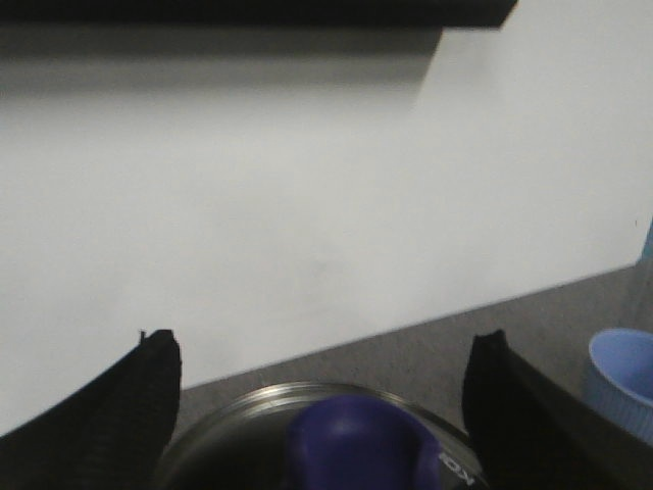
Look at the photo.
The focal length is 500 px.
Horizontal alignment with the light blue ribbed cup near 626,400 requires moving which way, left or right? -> Right, judging by the image.
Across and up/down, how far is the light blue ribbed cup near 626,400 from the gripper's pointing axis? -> The gripper should go 8in to the right and 6in down.
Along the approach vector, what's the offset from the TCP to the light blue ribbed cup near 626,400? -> 7in in the pointing direction.
